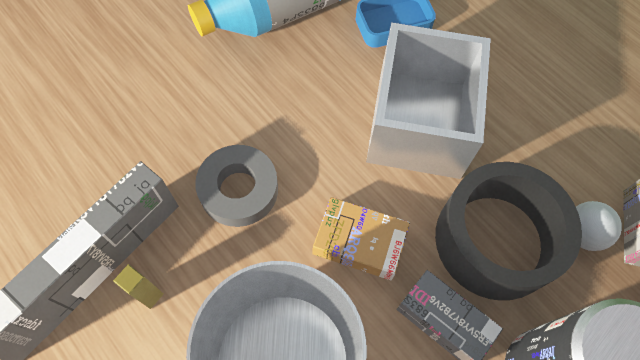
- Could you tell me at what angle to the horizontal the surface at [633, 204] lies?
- roughly 90 degrees
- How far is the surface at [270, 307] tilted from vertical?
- roughly 90 degrees
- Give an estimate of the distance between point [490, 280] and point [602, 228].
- roughly 4 inches
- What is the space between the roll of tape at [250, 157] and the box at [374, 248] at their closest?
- roughly 2 inches
